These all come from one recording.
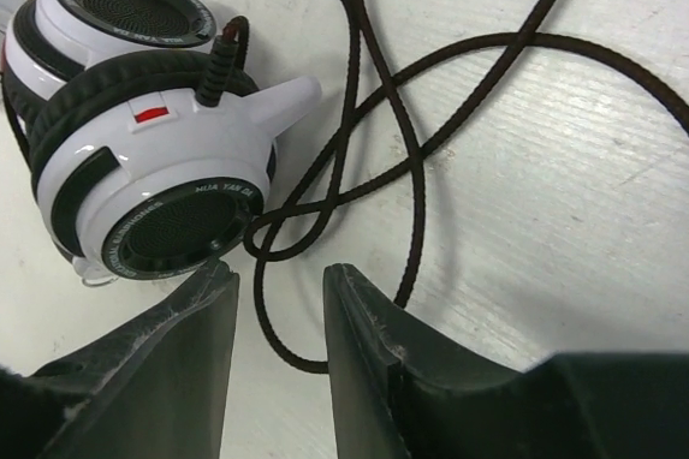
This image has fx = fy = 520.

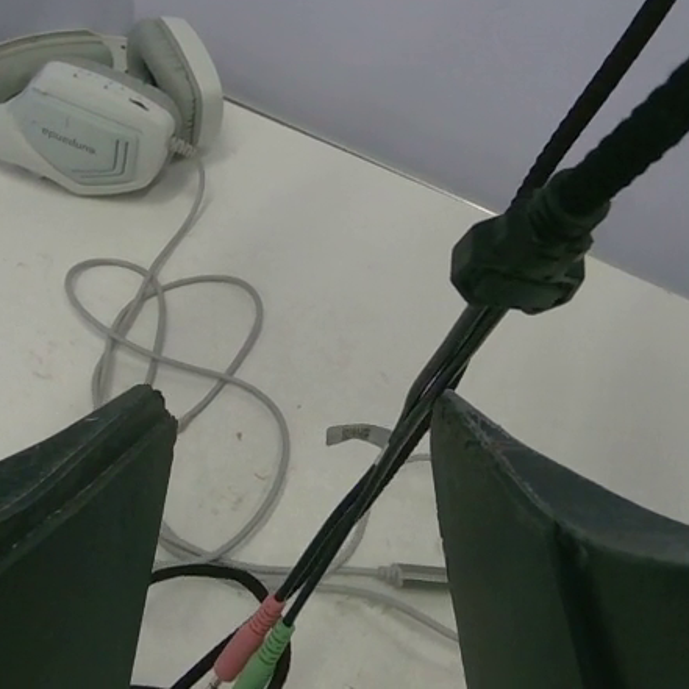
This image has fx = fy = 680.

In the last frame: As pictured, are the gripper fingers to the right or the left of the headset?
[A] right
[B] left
[A]

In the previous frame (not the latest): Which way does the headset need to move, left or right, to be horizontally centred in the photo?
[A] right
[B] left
[A]

